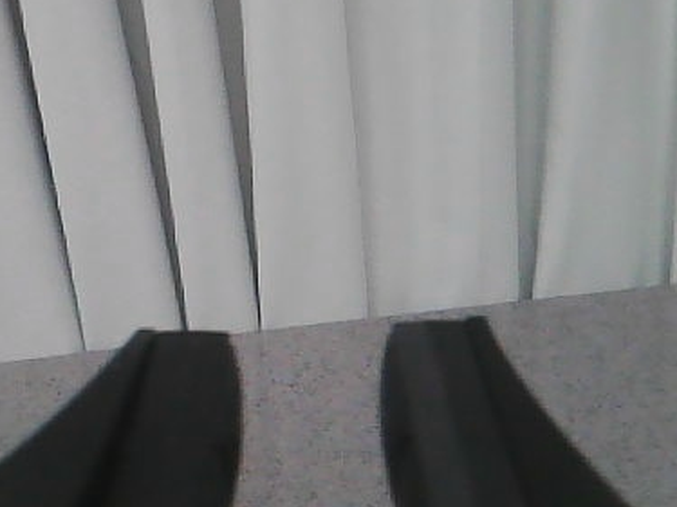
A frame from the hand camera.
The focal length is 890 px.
Q1. Which is at less depth: the surface at (251, 148) or the surface at (0, 482)?
A1. surface at (0, 482)

Q2. Identify the one closer to the camera: the surface at (564, 154) or the surface at (289, 468).
A2. surface at (289, 468)

Q3. If you measured straight from the surface at (0, 482) to the surface at (251, 148) with a ruler, what would you get, in m?
A3. 0.618

Q4. How far does the surface at (179, 291) lie from the point of view of this shot, in m?
A4. 0.740

Q5. distance from camera to the surface at (448, 145), in m?
A5. 0.728

